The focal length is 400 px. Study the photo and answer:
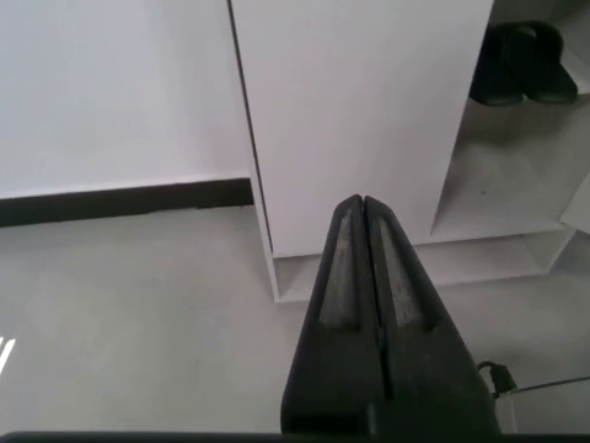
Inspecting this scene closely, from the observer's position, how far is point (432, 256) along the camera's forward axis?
597 millimetres

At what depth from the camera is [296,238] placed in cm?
46.2

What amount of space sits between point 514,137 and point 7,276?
2.620ft

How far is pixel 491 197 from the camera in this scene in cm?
52.7

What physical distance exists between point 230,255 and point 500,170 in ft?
1.39

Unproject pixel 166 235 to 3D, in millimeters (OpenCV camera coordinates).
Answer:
(-203, 23, 659)

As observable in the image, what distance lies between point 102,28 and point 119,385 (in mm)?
425

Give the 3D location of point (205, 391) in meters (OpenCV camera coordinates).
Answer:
(-0.106, 0.205, 0.487)

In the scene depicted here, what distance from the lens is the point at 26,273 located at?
63.4cm

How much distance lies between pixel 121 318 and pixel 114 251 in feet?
0.40

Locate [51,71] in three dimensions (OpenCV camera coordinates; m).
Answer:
(-0.300, -0.185, 0.522)

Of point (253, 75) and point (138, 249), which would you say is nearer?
point (253, 75)

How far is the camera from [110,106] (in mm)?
555

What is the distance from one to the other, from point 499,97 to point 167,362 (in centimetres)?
49.2

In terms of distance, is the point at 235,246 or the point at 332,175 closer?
the point at 332,175

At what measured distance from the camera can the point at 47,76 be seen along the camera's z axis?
1.726 feet

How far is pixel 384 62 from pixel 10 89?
0.48 metres

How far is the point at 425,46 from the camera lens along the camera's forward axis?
323 millimetres

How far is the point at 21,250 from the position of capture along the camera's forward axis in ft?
2.16

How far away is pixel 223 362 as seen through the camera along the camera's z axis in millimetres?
513

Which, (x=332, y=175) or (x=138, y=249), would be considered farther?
(x=138, y=249)
